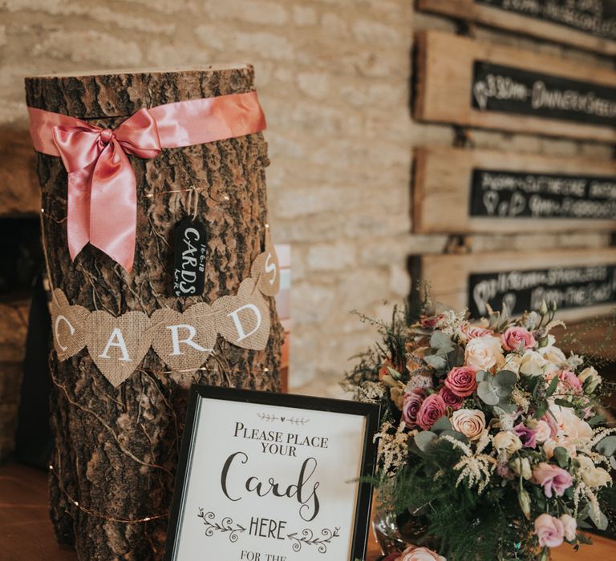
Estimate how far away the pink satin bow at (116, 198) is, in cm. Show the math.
Opposite edges: (29, 127), (265, 127)
Physical size ≈ 36.0 cm
Size in the image = 265 − 29 = 236 px
Focal length ≈ 700 px
Depth = focal length × physical size ÷ size in the image = 700 × 36.0 ÷ 236 = 106.8 cm
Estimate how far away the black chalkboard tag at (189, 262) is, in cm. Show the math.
Opposite edges: (189, 217), (189, 296)
Physical size ≈ 12.5 cm
Size in the image = 296 − 217 = 79 px
Depth = focal length × physical size ÷ size in the image = 700 × 12.5 ÷ 79 = 110.8 cm
